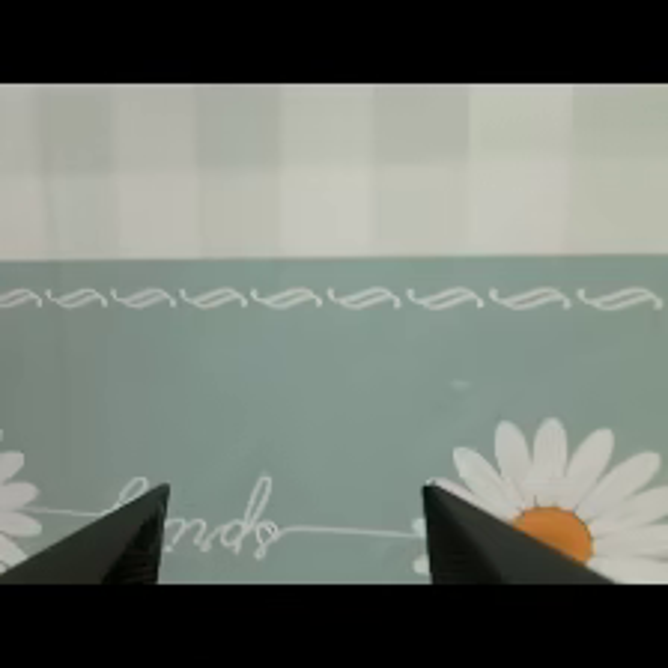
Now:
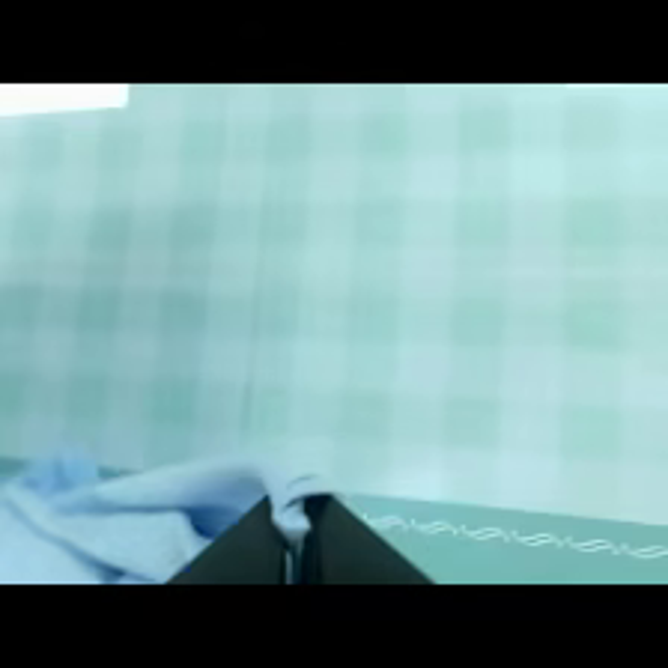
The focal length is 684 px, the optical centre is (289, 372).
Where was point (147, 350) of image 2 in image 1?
out of view
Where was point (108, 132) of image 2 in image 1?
out of view
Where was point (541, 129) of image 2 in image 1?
out of view
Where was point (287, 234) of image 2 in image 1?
out of view
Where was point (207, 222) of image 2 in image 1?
out of view
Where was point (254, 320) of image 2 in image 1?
out of view
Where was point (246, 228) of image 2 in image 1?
out of view
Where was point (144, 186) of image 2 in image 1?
out of view
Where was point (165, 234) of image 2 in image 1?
out of view
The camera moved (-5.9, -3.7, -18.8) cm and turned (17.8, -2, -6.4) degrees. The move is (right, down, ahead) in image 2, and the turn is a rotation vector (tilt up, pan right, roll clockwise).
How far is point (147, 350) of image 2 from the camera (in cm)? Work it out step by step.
Match in image 1: out of view, so can't triangulate
Depth by eye ≈ 55.9 cm
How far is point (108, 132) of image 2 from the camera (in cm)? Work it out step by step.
Match in image 1: out of view, so can't triangulate
Depth by eye ≈ 60.3 cm
